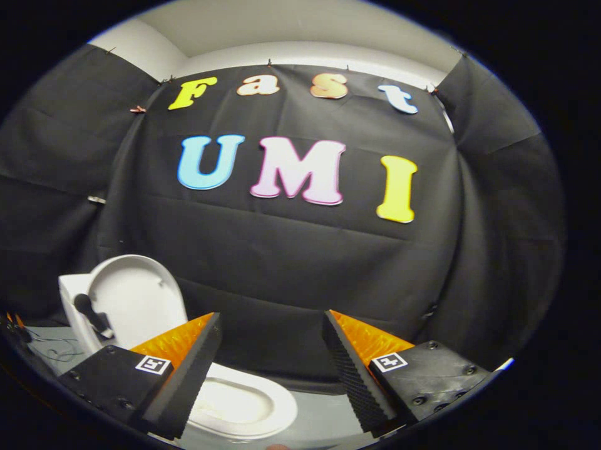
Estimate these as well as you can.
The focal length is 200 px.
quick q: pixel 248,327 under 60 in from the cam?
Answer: yes
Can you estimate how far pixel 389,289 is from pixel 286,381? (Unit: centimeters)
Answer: 61.1 cm
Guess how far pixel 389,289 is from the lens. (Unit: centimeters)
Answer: 63.8 cm
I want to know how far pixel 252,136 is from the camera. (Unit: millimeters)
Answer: 750 mm
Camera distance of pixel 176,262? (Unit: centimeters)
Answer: 69.7 cm
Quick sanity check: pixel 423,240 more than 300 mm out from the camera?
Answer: yes
